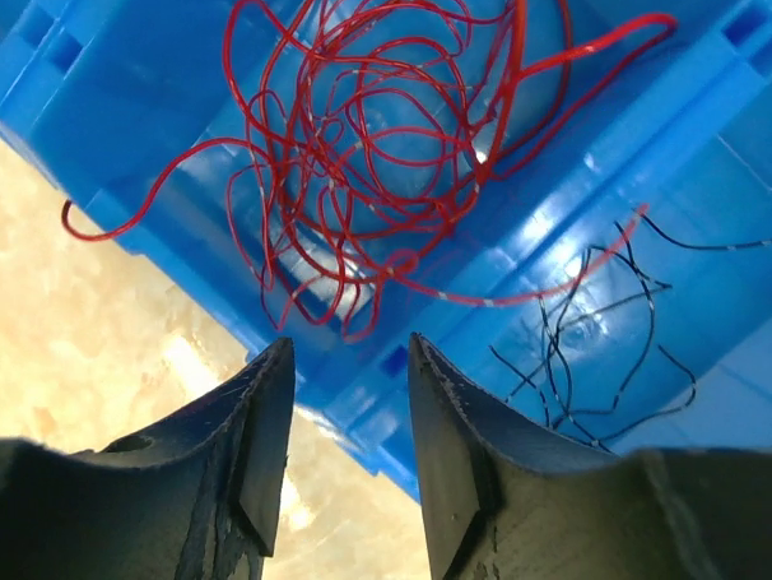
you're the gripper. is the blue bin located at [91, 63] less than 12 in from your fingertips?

yes

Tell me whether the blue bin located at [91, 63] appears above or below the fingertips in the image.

above

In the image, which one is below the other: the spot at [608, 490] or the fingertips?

the spot at [608, 490]

